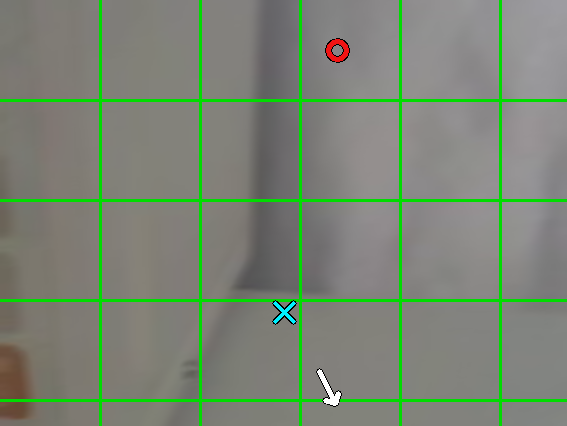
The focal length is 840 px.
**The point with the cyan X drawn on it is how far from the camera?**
Roughly 48.8 cm.

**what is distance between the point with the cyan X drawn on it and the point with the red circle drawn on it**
It comes to 16.3 cm.

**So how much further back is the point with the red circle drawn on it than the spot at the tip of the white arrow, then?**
Around 14.0 cm, I think.

